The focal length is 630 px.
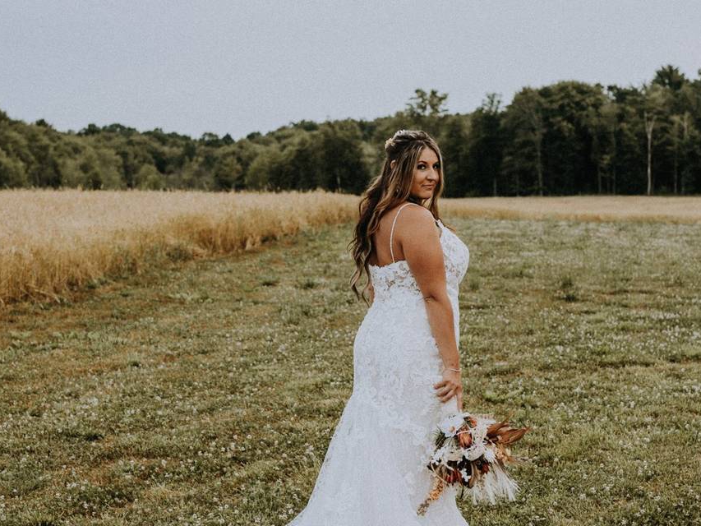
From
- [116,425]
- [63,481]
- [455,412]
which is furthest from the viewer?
[116,425]

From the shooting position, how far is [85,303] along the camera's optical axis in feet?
52.5

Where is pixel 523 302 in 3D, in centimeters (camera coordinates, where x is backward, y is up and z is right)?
(-1528, -95, 423)

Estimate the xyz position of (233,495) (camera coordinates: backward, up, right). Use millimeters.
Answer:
(-6535, -2401, -1206)

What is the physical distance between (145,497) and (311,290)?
11575 mm

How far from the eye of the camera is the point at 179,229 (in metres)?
22.6

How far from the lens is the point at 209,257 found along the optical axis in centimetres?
2271

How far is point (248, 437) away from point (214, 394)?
2.00 m

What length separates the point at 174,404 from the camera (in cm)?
928

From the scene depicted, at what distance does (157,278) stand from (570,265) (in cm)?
1288

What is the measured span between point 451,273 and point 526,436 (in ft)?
12.8

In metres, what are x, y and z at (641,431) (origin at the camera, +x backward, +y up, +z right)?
(-7.47, -2.01, 3.48)

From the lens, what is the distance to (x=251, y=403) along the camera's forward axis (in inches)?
362

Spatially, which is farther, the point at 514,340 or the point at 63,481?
the point at 514,340

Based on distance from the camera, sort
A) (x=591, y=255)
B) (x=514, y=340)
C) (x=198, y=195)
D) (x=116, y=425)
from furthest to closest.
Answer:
(x=198, y=195) > (x=591, y=255) > (x=514, y=340) > (x=116, y=425)

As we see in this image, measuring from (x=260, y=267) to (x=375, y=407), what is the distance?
17332 millimetres

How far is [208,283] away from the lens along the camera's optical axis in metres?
18.8

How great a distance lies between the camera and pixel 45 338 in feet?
43.5

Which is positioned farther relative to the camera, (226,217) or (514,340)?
(226,217)

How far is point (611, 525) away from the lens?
18.4 feet

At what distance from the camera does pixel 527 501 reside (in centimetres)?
609

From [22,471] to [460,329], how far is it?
819 cm
